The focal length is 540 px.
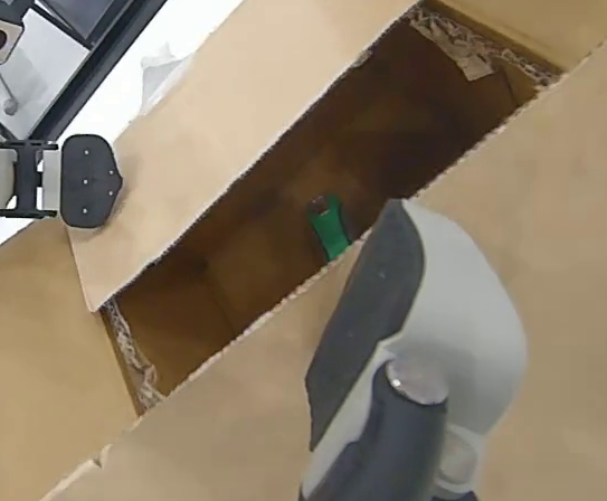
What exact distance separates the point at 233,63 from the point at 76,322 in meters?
0.180

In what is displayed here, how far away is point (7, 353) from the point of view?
31.1 cm

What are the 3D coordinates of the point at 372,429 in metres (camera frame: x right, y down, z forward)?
(0.008, 0.024, 0.079)

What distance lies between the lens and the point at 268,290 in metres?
0.439

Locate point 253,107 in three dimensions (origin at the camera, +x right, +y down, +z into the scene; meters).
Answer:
(-0.025, -0.071, 0.287)

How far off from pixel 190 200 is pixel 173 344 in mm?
101

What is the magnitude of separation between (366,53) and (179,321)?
211 mm

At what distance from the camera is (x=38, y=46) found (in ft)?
6.428

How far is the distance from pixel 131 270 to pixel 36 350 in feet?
0.269

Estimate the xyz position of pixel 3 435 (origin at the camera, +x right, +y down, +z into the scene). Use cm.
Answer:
(-16.6, 11.1, 28.6)

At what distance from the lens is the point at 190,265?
452 millimetres

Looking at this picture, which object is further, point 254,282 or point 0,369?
point 254,282

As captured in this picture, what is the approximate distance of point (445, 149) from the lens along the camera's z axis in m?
0.408

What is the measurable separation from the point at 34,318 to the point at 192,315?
114 millimetres

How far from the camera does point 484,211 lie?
0.145m

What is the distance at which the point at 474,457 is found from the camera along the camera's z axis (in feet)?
0.294

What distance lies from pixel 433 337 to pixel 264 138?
199mm

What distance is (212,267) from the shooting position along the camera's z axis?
46.6 cm

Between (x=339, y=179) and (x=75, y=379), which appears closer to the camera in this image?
(x=75, y=379)

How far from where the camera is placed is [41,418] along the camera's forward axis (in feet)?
0.933
